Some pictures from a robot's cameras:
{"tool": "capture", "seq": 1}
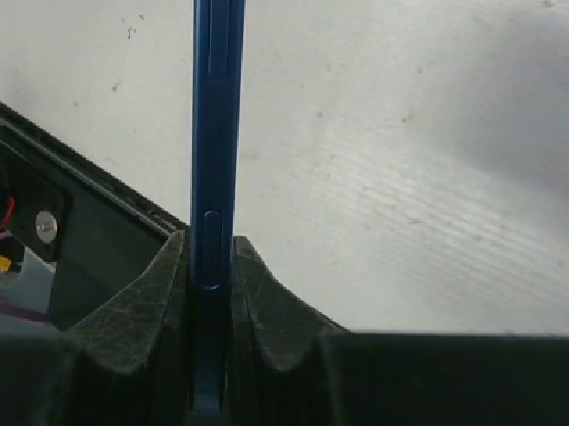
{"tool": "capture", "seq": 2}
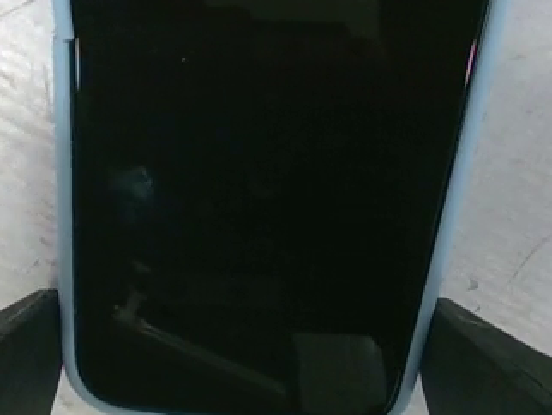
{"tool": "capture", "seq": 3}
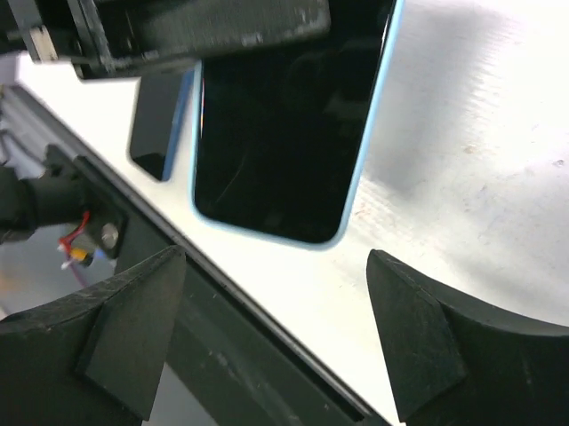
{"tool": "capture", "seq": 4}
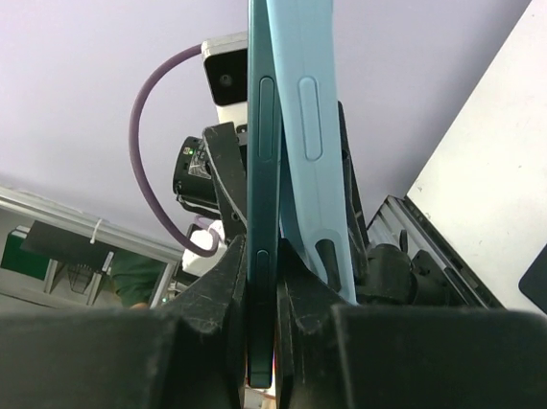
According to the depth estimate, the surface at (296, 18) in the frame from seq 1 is thirty-one centimetres from the camera.
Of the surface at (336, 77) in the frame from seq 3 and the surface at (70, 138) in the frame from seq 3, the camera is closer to the surface at (336, 77) in the frame from seq 3.
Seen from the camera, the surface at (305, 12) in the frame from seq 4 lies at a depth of eight centimetres.
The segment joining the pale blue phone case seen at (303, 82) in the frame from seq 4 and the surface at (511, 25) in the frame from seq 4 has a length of seventy-seven centimetres.
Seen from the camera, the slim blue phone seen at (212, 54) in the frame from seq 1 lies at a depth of nine centimetres.
